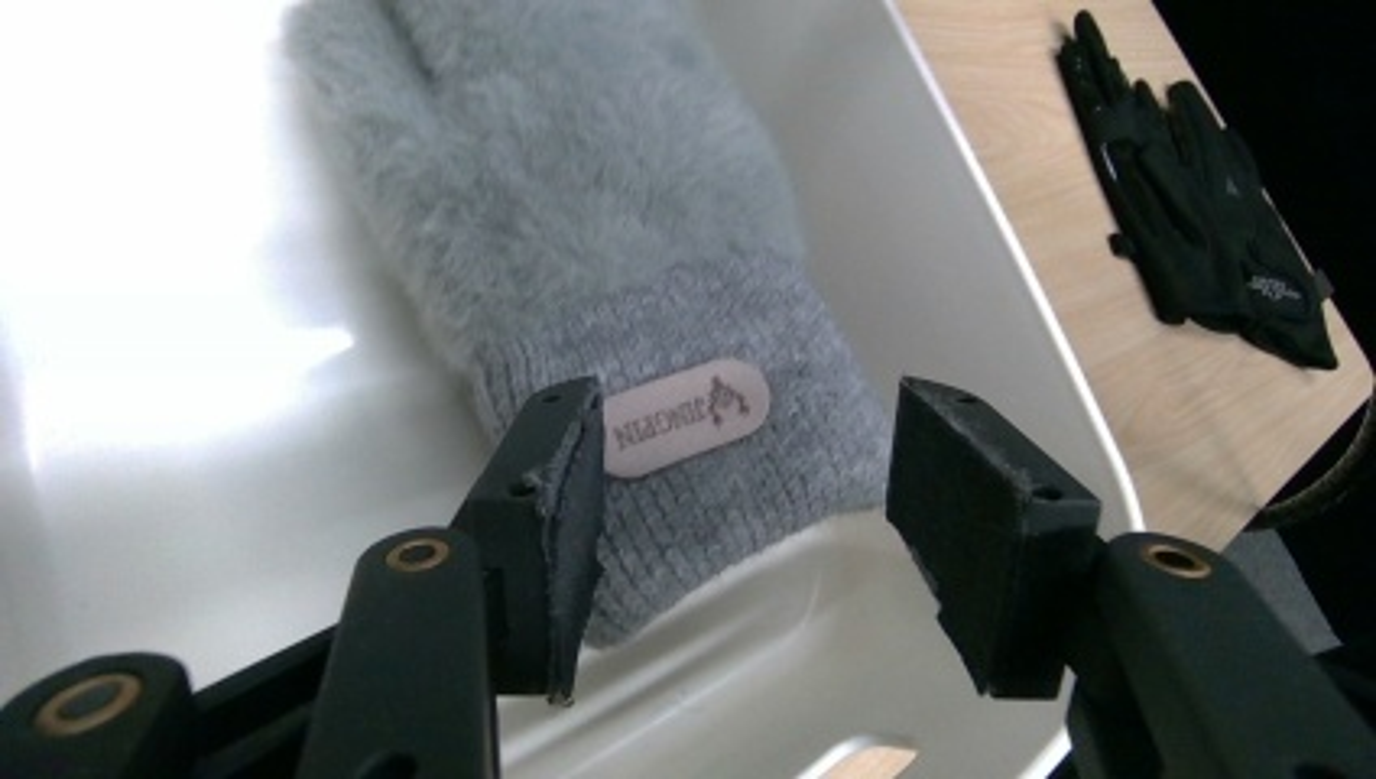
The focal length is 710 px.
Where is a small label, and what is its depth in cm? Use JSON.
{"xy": [686, 420], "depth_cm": 13.6}
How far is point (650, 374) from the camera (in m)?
0.138
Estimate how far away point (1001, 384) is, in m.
0.165
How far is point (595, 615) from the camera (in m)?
0.131
